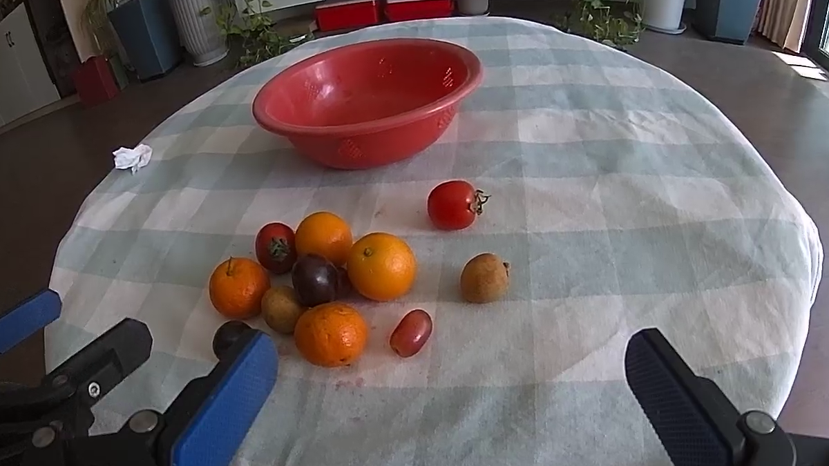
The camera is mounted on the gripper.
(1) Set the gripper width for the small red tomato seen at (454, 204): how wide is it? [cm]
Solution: 3.3 centimeters
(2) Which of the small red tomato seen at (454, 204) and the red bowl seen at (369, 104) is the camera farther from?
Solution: The red bowl
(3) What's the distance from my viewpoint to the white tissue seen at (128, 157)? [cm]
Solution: 36.4 centimeters
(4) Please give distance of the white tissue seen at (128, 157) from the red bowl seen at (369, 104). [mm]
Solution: 282 millimeters
